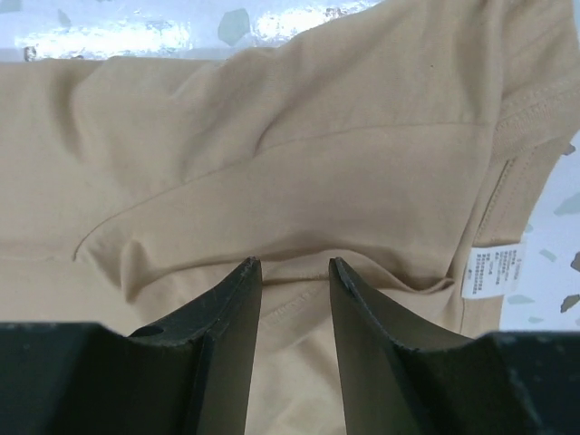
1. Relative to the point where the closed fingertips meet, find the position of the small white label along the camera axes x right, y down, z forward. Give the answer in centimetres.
(10.9, 0.7, 4.4)
